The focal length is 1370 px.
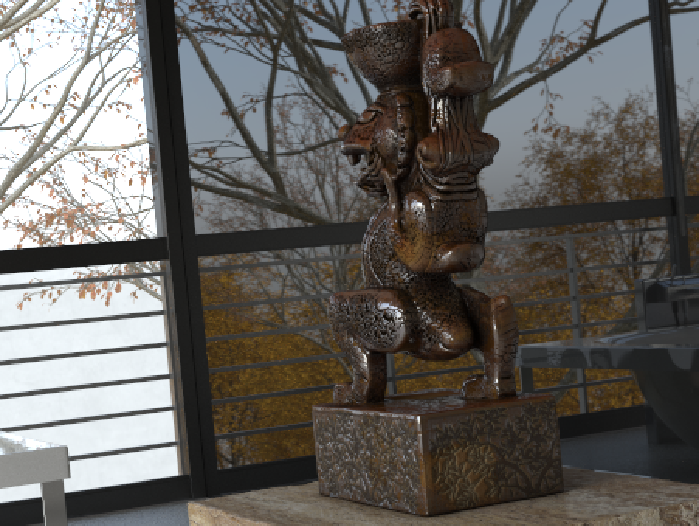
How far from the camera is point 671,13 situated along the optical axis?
3138 millimetres

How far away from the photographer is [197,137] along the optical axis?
5390mm

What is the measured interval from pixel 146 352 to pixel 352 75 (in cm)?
358

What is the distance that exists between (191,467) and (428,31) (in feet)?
15.5

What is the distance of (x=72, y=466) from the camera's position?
710cm

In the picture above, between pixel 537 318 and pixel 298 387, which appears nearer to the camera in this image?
pixel 537 318

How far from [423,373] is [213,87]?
1669mm

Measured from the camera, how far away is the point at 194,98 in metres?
5.39

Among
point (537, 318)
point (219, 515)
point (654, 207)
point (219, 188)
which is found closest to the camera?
point (219, 515)

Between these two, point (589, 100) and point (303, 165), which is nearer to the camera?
point (589, 100)

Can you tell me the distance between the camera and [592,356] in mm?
3444

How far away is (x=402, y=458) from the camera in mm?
992

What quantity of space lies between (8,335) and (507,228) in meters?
3.97

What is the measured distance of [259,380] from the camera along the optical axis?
5.08 meters

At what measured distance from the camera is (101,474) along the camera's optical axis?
719 cm

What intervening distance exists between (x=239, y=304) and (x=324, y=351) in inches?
26.0

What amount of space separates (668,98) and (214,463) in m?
2.89

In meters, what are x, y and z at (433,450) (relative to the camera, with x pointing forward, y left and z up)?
(0.98, -0.06, -0.13)

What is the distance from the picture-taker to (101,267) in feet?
24.4

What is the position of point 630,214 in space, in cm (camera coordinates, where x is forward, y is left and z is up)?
(330, -64, 11)

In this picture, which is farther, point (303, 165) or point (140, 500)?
point (140, 500)

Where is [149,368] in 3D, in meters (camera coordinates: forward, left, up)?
(7.52, 1.10, -0.58)

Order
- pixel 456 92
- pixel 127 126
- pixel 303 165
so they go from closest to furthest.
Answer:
1. pixel 456 92
2. pixel 303 165
3. pixel 127 126
